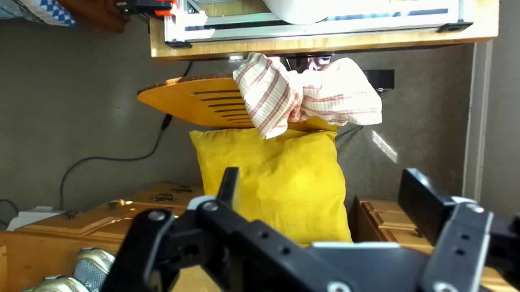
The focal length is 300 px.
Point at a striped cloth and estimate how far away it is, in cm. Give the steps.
Position in the image: (331, 93)
Endpoints: (243, 97), (367, 81)
Apparent span = √((367 - 243)² + (97 - 81)²) = 125 px
Physical span ≈ 22.0 cm
Depth = focal length × physical span / apparent span = 300 × 22.0 / 125 = 52.8 cm
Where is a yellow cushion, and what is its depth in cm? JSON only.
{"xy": [291, 191], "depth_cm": 76.4}
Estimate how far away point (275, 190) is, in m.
0.768
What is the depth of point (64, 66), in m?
1.435
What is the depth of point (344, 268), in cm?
8.3
